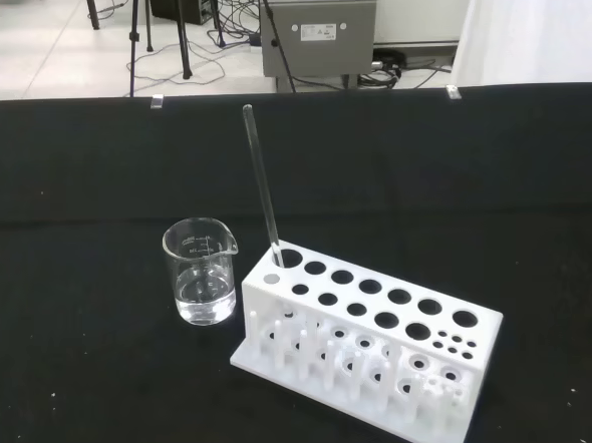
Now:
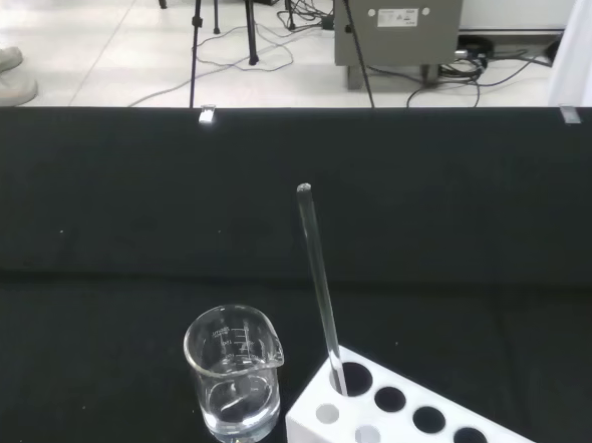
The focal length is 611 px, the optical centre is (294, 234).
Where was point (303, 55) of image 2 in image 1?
[234, 69]
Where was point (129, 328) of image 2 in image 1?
[110, 257]
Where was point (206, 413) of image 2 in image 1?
[179, 302]
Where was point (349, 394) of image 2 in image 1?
[286, 266]
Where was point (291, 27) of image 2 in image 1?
[221, 44]
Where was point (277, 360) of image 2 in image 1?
[232, 250]
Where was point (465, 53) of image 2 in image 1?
[380, 64]
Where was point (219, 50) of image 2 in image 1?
[153, 66]
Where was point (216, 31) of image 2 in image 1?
[149, 49]
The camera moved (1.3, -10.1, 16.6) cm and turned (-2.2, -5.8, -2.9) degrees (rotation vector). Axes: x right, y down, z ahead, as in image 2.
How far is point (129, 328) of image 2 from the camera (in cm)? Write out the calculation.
In image 1: (110, 257)
Lens distortion: small
Without the rotation = (110, 257) rotated by (2.2, 5.8, 2.9) degrees = (175, 226)
Disparity in y = 226 - 328 = -102 px
Pixels from centre = 226 - 234 = -8 px
Depth = (focal length * move down - pixels from centre * move ahead) / disparity = (611 * (-10.1) - (-8) * 16.6) / (-102) = (-6171.1 - (-132.8)) / (-102) = -6038.3 / (-102) = 59.2 cm
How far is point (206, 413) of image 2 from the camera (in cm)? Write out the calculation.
In image 1: (179, 302)
Lens distortion: small
Without the rotation = (179, 302) rotated by (2.2, 5.8, 2.9) degrees = (240, 273)
Disparity in y = 273 - 413 = -140 px
Pixels from centre = 273 - 234 = 39 px
Depth = (focal length * move down - pixels from centre * move ahead) / disparity = (611 * (-10.1) - 39 * 16.6) / (-140) = (-6171.1 - 647.4) / (-140) = -6818.5 / (-140) = 48.7 cm
